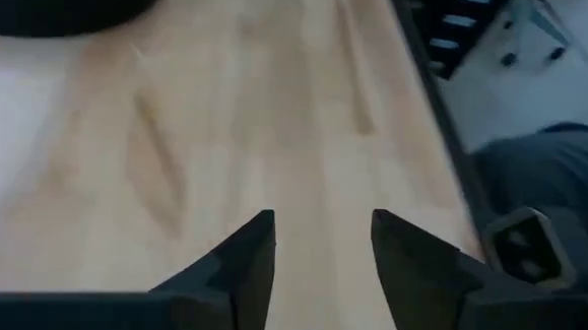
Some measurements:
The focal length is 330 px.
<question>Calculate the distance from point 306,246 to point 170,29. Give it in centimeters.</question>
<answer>23 centimeters</answer>
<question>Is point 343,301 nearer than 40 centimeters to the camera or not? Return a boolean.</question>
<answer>true</answer>
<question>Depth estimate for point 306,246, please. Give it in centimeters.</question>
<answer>21 centimeters</answer>
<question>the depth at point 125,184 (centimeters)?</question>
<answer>21 centimeters</answer>
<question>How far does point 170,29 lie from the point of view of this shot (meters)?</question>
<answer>0.30 meters</answer>
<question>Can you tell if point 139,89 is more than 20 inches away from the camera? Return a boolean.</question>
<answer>false</answer>
